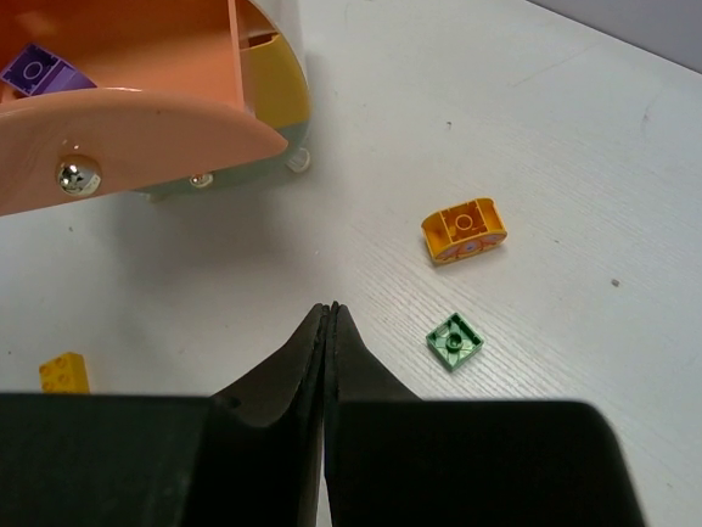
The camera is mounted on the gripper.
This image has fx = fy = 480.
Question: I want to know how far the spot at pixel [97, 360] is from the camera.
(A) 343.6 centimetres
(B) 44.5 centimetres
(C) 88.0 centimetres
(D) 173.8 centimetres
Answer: (B)

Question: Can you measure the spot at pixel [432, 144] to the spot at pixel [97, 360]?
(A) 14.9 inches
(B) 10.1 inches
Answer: (A)

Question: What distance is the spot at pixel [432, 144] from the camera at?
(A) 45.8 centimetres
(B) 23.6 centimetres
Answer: (A)

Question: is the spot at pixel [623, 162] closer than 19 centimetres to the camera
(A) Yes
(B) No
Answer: (B)

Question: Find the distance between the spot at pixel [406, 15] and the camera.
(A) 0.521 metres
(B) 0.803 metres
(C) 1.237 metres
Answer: (A)

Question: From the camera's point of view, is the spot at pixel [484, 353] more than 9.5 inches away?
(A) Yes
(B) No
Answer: (A)

